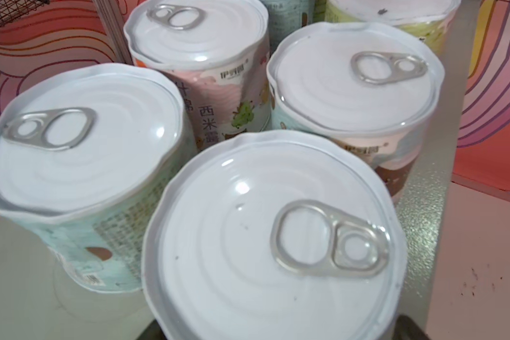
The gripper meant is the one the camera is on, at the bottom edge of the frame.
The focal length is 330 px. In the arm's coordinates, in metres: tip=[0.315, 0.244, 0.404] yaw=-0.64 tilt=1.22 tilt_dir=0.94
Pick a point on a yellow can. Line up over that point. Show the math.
Yellow can: at (271, 257)
Where the gripper would land: (270, 334)
Gap right in the image ~ 0.001 m
Gap up in the image ~ 0.014 m
Image right, in the arm's axes = (cos(yaw), sin(yaw)) = (cos(-0.64), sin(-0.64)) = (0.802, -0.597)
Image up, in the arm's axes = (-sin(yaw), cos(yaw)) = (0.597, 0.802)
Move = gap right * image right + gap up * image up = 0.001 * (0.802, -0.597) + 0.014 * (0.597, 0.802) = (0.009, 0.011) m
Target = tip + move = (0.315, 0.244) + (0.009, 0.011) = (0.324, 0.255) m
Length of the move = sqrt(0.009**2 + 0.011**2) = 0.014 m
Lined up already (within 0.02 m)? 0.014 < 0.02, so yes
